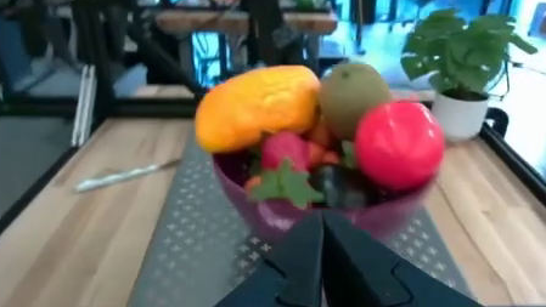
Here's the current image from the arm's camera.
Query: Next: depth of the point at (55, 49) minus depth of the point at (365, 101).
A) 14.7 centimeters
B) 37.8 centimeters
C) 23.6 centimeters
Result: C
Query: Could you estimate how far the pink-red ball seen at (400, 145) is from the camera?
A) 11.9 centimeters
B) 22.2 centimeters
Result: B
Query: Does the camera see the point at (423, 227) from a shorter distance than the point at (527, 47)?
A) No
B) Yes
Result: B
